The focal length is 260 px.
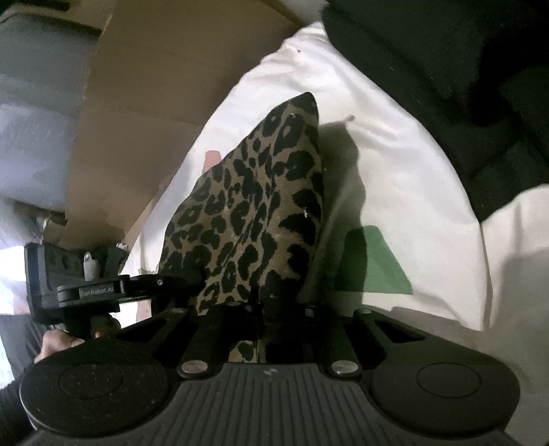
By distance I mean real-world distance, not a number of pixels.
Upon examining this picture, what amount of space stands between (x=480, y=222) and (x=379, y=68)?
0.109 metres

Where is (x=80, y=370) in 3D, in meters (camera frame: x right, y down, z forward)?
(-0.052, 0.035, 0.045)

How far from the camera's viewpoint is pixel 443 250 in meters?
0.100

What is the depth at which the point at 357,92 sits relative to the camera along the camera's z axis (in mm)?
145

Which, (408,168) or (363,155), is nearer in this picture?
(408,168)

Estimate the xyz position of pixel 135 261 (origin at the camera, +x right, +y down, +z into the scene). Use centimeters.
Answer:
(-29.5, 4.9, 46.7)

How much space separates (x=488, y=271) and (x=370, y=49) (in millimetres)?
149

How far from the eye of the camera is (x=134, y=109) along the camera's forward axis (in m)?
0.304

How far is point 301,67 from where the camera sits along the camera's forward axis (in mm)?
195

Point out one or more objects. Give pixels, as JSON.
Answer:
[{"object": "leopard cloth", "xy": [253, 206]}]

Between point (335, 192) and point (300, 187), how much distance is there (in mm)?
58

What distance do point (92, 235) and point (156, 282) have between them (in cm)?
65.9

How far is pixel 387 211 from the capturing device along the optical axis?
0.128m

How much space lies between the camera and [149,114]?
323mm

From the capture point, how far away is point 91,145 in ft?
1.159

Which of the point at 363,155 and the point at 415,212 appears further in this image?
the point at 363,155

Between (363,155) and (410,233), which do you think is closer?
(410,233)

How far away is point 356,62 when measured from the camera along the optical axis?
0.463ft
